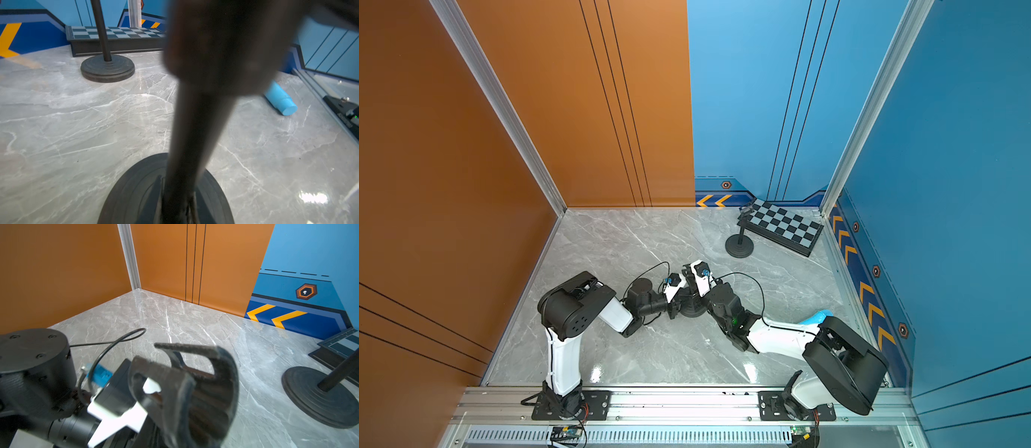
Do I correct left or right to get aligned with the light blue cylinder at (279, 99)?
Right.
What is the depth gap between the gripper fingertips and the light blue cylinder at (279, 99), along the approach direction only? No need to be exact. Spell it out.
Seventeen centimetres.
